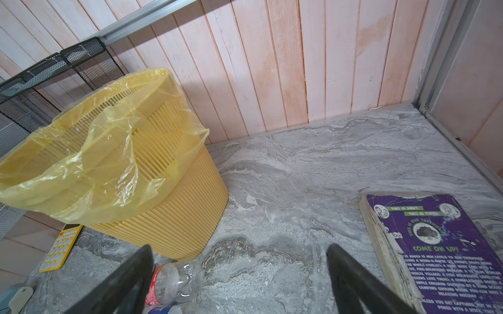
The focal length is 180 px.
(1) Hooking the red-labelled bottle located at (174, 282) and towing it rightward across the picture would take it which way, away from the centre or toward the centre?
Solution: Toward the centre.
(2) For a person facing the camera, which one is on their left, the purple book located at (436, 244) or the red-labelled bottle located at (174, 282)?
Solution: The purple book.
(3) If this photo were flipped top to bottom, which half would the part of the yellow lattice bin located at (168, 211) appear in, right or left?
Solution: Left.
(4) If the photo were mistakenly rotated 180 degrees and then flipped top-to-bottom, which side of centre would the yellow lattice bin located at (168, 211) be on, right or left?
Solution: Right.
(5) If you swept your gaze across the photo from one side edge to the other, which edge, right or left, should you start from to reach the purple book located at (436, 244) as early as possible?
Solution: Right.
